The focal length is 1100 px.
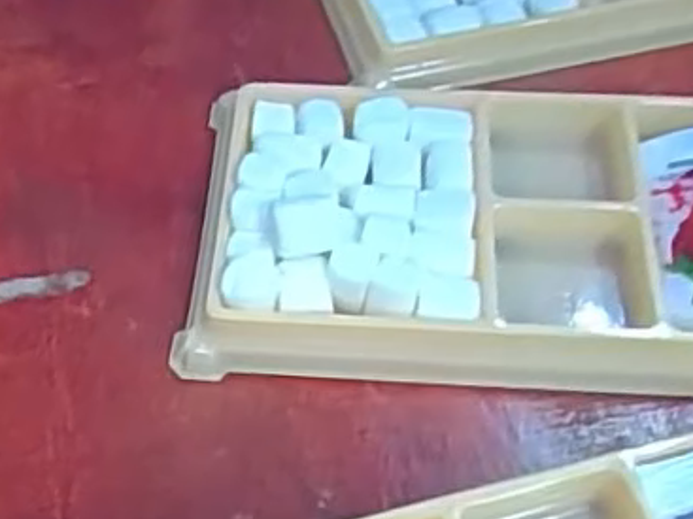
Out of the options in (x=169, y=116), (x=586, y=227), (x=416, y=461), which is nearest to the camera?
(x=416, y=461)

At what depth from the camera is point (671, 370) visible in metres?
0.22

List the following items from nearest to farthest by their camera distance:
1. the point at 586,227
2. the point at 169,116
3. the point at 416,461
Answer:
the point at 416,461, the point at 586,227, the point at 169,116

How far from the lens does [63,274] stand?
24.2 centimetres

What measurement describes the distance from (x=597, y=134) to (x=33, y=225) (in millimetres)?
135

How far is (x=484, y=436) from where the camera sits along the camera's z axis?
21.9cm

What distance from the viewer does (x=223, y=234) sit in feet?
0.76

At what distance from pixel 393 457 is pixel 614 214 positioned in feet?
0.24

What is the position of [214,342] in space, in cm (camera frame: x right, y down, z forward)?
(-2.7, 1.7, 22.3)

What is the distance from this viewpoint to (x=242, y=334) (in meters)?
0.22

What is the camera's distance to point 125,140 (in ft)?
0.87

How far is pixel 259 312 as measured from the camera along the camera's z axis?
0.22m

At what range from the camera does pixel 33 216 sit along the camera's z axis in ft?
0.82

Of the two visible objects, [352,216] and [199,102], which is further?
[199,102]

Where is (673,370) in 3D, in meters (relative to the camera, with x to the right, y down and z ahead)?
(0.065, 0.022, 0.223)

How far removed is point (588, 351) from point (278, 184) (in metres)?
0.07

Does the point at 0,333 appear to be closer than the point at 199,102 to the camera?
Yes

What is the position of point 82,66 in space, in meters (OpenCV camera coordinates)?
(-0.069, -0.050, 0.280)

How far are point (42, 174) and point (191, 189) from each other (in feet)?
0.12

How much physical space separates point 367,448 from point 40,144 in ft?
0.37

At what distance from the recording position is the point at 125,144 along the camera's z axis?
0.26 metres

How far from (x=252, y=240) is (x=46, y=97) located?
8.2 centimetres

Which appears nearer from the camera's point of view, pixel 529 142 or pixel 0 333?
pixel 0 333
